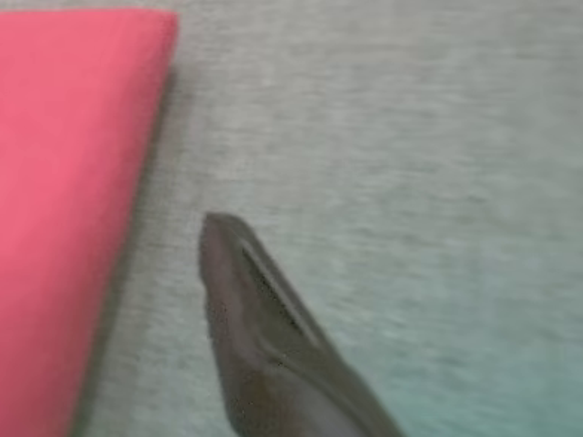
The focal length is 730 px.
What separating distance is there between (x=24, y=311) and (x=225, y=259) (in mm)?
35

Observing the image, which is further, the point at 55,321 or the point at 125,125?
the point at 125,125

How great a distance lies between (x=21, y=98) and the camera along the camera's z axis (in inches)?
5.37

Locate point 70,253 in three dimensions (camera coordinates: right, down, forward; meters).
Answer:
(-0.035, 0.006, 0.118)

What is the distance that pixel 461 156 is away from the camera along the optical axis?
0.462 feet

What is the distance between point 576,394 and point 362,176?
0.046 m

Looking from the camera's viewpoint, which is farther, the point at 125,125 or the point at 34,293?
the point at 125,125

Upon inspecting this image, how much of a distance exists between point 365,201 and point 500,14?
0.051 m

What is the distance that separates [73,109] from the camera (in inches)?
5.30

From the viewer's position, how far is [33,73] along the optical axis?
140 mm

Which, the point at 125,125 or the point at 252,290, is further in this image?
the point at 125,125

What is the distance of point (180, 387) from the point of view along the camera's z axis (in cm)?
12.0

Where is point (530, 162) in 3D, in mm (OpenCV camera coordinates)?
(37, -9, 139)

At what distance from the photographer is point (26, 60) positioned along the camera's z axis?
0.469 feet

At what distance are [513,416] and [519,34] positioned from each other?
7.5 cm

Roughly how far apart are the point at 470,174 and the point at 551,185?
0.011 meters

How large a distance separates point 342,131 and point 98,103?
45 mm

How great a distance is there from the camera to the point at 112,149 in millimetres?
132

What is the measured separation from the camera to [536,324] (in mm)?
123

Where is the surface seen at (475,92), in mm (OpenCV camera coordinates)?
(31, -23, 149)

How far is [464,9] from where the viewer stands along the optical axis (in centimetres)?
16.2
